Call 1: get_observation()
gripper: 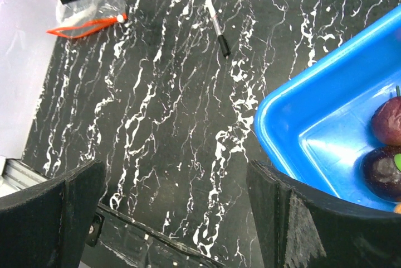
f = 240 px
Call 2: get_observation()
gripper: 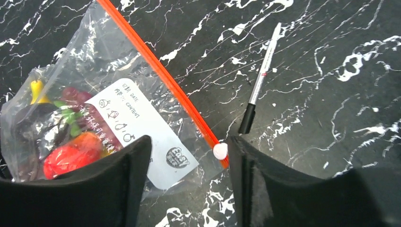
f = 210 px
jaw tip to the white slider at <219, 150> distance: 7.0 cm
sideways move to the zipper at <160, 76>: 3.6 cm left
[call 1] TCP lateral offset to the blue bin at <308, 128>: 19.4 cm right
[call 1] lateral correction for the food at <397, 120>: 25.2 cm right
